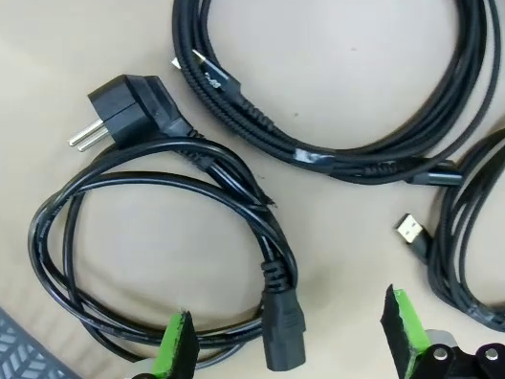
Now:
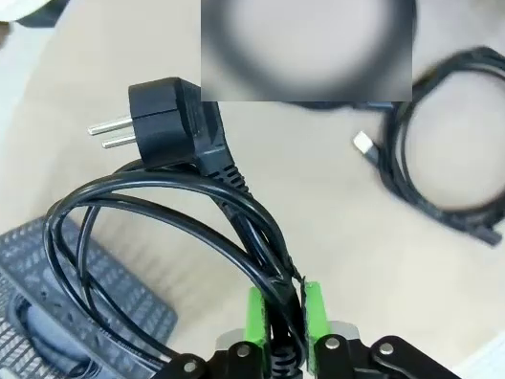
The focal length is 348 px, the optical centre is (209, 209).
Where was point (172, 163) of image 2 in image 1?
moved
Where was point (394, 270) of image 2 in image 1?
hidden
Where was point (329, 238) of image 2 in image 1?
[345, 348]
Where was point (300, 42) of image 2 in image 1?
[335, 72]
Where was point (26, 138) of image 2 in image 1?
out of view
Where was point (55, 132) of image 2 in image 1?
out of view
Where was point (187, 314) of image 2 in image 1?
out of view
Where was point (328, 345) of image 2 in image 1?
on the gripper
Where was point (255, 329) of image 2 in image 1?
on the gripper
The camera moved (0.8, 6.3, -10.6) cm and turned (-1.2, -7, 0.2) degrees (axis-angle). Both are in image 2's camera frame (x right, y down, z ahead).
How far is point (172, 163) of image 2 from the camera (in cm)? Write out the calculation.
In image 1: it moved, so can't triangulate
Depth ≈ 12.9 cm
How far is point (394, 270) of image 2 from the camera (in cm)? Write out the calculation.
In image 1: hidden, so can't triangulate
Depth ≈ 30.0 cm
